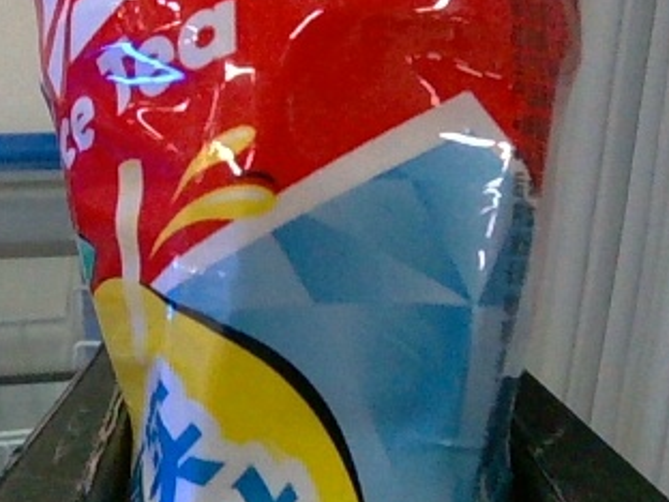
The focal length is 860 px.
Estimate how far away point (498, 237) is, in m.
0.065
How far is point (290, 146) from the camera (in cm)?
6.5
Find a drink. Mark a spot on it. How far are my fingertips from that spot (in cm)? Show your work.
Where the fingertips would meet: pixel (288, 354), depth ~ 10.0 cm
Drink: pixel (307, 67), depth ~ 6.6 cm
Forward = object depth - fingertip depth = 6.6 - 10.0 = -3.4 cm
Right of the fingertips ~ -0.1 cm
Down from the fingertips ~ -3.0 cm
Total distance = sqrt(forward**2 + right**2 + down**2) = sqrt((-3.4)**2 + (-0.1)**2 + (-3.0)**2) = 4.5 cm
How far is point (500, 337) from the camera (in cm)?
6.8
